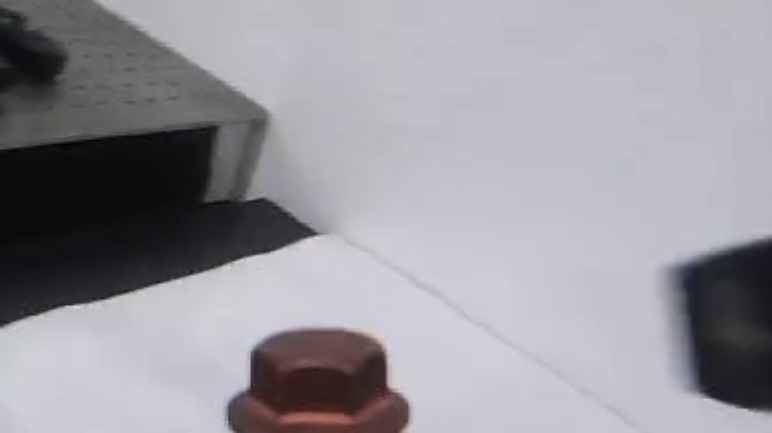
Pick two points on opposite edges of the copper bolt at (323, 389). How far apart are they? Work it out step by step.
Physical span ≈ 1.5 cm
Edges: (249, 389), (391, 389)
Span in the image = 391 − 249 = 142 px
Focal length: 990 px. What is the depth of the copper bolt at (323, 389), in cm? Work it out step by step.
Depth = focal length × physical span ÷ span in the image = 990 × 1.5 ÷ 142 = 10.5 cm
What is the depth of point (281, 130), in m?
0.76
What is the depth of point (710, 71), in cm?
56.8
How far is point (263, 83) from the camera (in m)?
0.76
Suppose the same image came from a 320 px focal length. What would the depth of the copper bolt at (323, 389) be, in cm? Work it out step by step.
Depth = focal length × physical span ÷ span in the image = 320 × 1.5 ÷ 142 = 3.4 cm
